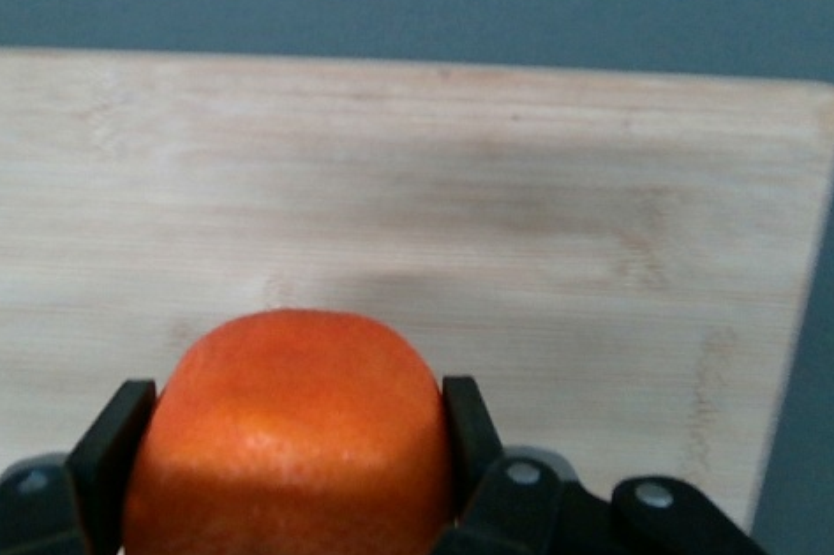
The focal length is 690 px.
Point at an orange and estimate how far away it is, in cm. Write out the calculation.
Position in the image: (293, 471)
Opposite edges: (140, 451), (448, 451)
Size in the image = 448 - 140 = 308 px
Real size ≈ 6.0 cm
Distance = focal length · real size / size in the image = 690 · 6.0 / 308 = 13.4 cm
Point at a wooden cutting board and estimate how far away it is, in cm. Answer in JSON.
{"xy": [591, 242], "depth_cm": 22.9}
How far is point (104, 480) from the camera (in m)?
0.123
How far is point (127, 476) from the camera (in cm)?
13.9
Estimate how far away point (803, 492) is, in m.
0.265
